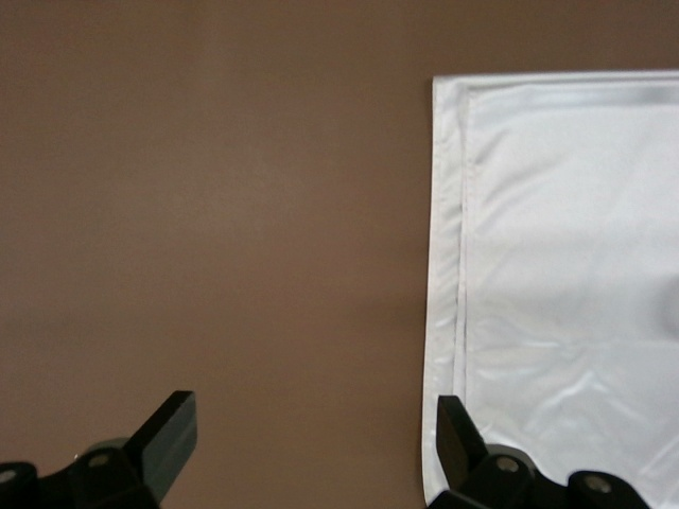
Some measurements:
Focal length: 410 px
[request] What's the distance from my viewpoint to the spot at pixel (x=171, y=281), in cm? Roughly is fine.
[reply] The spot at pixel (x=171, y=281) sits about 58 centimeters away.
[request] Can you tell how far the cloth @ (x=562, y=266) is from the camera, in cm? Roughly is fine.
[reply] Roughly 56 centimeters.
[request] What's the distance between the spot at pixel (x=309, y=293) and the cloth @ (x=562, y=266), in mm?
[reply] Approximately 350 millimeters.
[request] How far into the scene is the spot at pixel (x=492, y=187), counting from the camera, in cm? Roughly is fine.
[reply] About 55 centimeters from the camera.
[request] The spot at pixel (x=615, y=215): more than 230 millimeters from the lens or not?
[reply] Yes
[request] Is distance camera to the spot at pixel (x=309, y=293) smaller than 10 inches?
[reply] No
